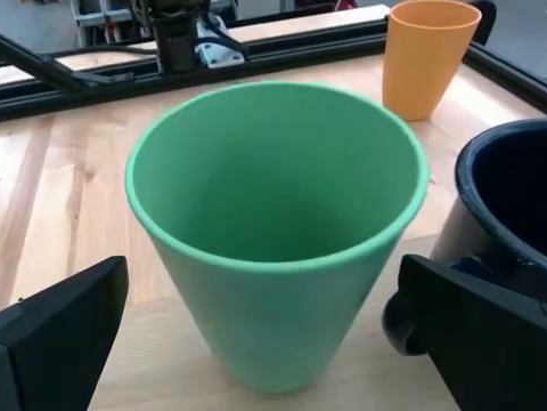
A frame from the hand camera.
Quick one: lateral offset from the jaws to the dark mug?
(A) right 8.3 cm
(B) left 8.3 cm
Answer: (A)
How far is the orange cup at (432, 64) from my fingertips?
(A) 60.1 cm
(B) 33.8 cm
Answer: (B)
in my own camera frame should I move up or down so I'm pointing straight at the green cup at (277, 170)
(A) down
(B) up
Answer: (B)
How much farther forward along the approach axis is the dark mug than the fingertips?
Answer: 1.2 cm.
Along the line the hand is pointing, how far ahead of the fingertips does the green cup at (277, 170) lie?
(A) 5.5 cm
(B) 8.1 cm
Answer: (A)
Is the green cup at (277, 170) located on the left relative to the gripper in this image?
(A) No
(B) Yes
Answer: (A)
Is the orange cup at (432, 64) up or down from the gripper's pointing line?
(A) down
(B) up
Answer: (B)
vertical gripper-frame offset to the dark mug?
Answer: Up 0.4 cm.
